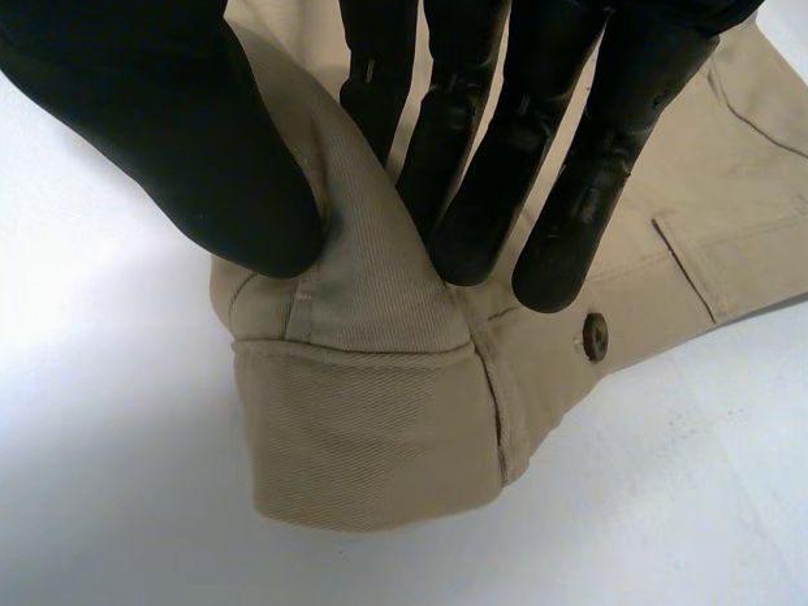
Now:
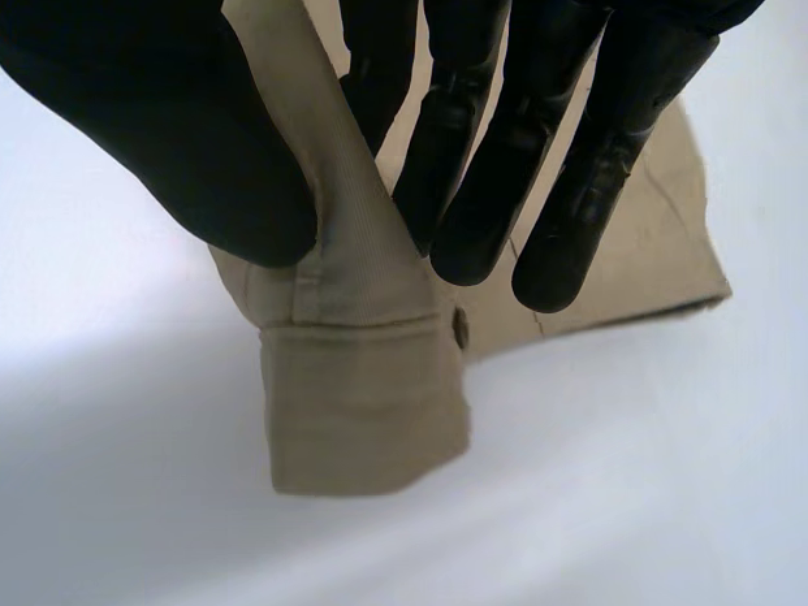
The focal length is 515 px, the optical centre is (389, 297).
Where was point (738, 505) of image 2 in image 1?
out of view
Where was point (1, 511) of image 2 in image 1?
out of view
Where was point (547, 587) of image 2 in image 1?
out of view
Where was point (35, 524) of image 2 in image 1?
out of view
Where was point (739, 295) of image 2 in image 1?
out of view
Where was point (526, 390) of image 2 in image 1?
[567, 541]
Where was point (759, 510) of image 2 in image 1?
out of view
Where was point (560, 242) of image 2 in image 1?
on the gripper
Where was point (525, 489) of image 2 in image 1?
out of view
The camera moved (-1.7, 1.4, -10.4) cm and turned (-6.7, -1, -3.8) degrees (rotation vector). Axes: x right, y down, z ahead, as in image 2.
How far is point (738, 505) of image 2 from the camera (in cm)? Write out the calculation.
In image 1: out of view, so can't triangulate
Estimated depth ≈ 31.5 cm
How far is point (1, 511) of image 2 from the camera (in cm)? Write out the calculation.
In image 1: out of view, so can't triangulate
Estimated depth ≈ 19.8 cm
